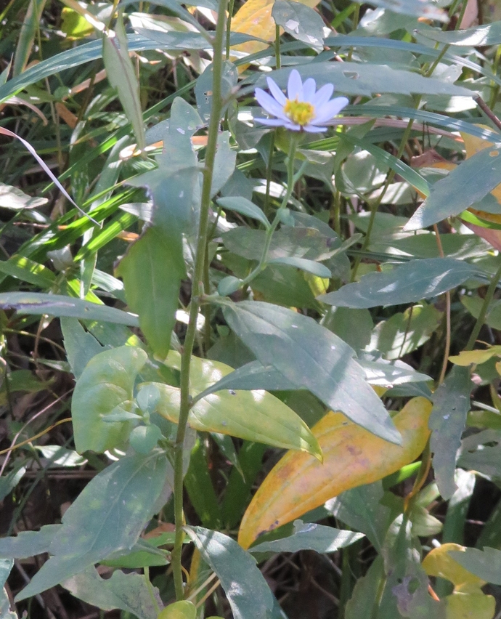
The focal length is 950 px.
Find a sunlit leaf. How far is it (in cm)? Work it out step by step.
Position in the image: (310, 361)
Opposite edges: (227, 301), (398, 437)
Span in pixels = sqrt((398 - 227)^2 + (437 - 301)^2) = 218 px
Actual span: about 5.6 cm
Distance from the camera = focal length * actual span / span in pixels = 950 * 5.6 / 218 = 24.4 cm
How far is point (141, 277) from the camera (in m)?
0.23
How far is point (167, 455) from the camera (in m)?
0.29
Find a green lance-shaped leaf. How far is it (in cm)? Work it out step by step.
Position in the image: (367, 79)
Opposite edges: (262, 77), (469, 90)
Span in pixels = sqrt((469 - 262)^2 + (90 - 77)^2) = 207 px
Actual span: about 5.1 cm
Distance from the camera = focal length * actual span / span in pixels = 950 * 5.1 / 207 = 23.4 cm
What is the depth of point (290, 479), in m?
0.34
